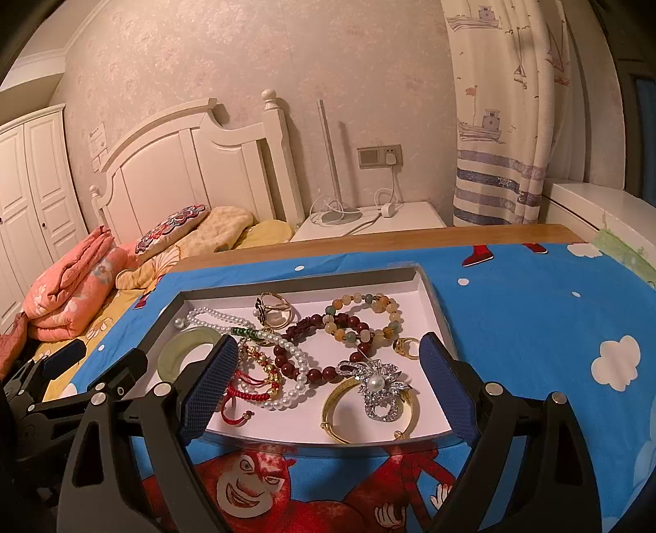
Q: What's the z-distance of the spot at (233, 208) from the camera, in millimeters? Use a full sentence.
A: In this image, the depth of the spot at (233, 208) is roughly 1033mm.
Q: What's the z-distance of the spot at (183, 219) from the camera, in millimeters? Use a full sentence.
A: In this image, the depth of the spot at (183, 219) is roughly 856mm.
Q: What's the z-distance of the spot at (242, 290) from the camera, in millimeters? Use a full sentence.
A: In this image, the depth of the spot at (242, 290) is roughly 278mm.
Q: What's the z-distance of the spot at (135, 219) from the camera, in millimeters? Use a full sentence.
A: In this image, the depth of the spot at (135, 219) is roughly 1208mm.
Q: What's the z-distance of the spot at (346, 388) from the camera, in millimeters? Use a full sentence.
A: In this image, the depth of the spot at (346, 388) is roughly 172mm.
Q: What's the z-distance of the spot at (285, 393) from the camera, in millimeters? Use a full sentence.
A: In this image, the depth of the spot at (285, 393) is roughly 177mm.
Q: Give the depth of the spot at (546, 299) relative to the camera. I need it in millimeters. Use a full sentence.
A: The distance between the lens and the spot at (546, 299) is 195mm.
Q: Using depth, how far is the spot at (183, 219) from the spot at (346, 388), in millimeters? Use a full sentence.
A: The spot at (183, 219) and the spot at (346, 388) sit about 943mm from each other.
